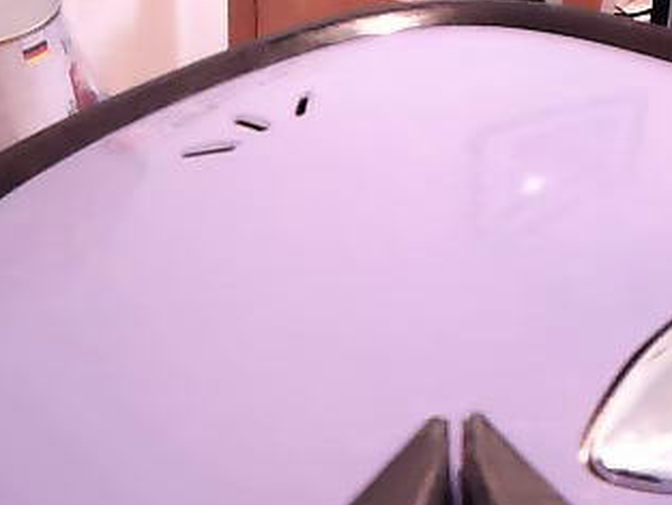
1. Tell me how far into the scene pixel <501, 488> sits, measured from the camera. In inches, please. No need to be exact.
The depth at pixel <501, 488> is 4 inches.
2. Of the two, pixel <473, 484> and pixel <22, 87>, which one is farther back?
Of pixel <473, 484> and pixel <22, 87>, the one with the larger depth is pixel <22, 87>.
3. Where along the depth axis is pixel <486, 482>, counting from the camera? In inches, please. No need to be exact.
In camera coordinates, pixel <486, 482> has a depth of 4 inches.
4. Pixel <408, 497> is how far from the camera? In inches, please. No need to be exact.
Pixel <408, 497> sits 4 inches from the camera.
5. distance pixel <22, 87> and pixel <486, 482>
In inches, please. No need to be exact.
distance from pixel <22, 87> to pixel <486, 482> is roughly 18 inches
